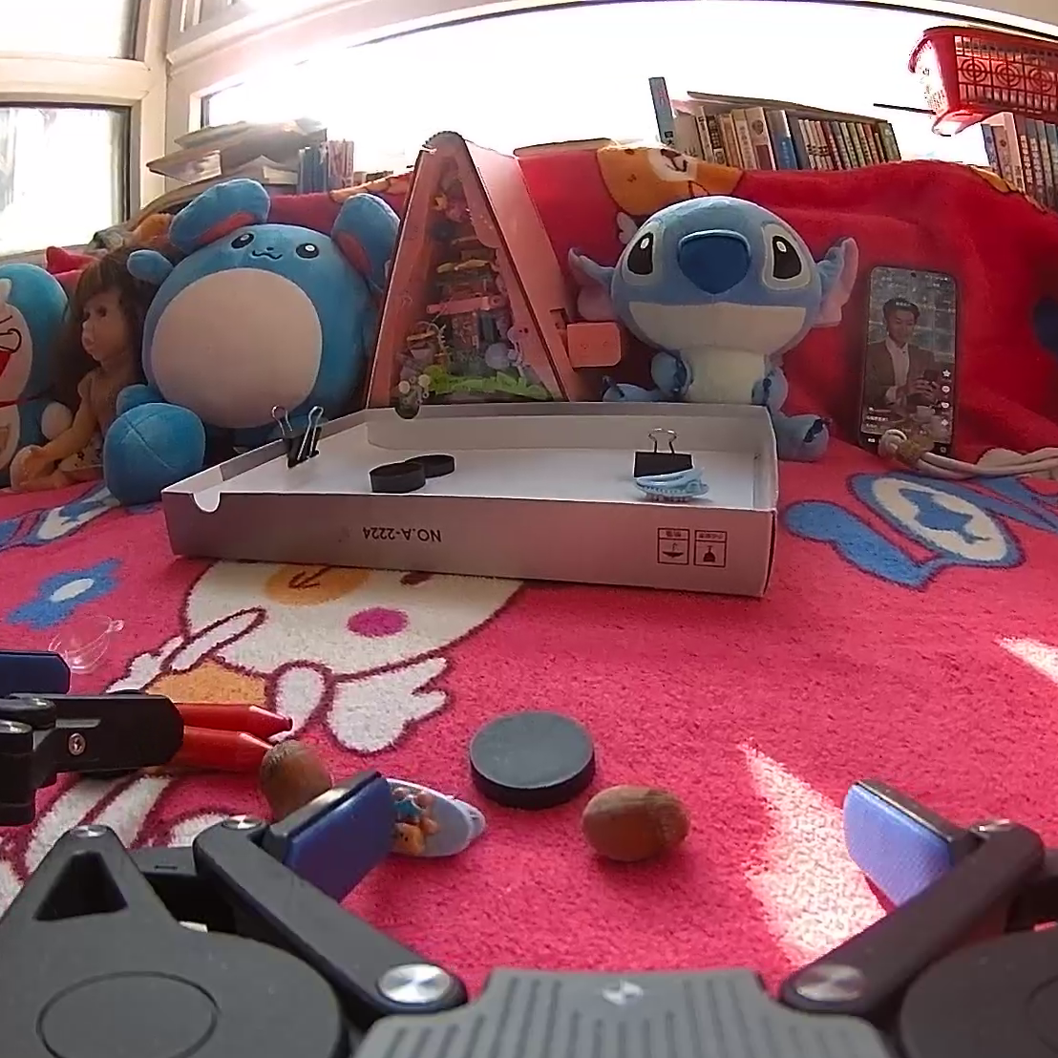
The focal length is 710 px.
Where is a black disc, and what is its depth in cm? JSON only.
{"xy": [532, 760], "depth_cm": 18.3}
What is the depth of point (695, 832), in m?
0.17
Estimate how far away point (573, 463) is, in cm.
45.7
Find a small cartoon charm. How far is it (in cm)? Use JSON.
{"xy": [431, 826], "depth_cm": 15.4}
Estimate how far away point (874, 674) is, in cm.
22.4
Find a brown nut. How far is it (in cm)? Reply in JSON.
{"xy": [634, 822], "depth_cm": 15.5}
